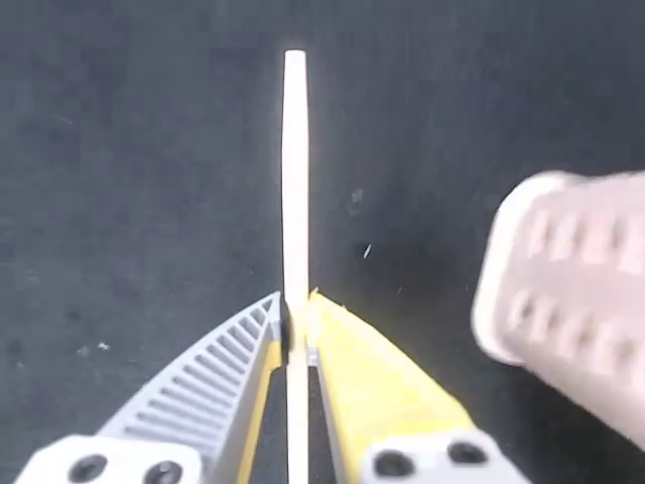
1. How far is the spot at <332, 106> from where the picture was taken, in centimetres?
~17.5cm.
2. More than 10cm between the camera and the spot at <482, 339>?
Yes.
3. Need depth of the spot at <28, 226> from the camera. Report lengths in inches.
~7.0in.
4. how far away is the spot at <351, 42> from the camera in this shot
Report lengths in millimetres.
~173mm.
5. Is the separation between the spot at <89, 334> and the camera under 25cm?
Yes.
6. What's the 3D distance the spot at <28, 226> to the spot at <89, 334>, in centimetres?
~4.8cm.
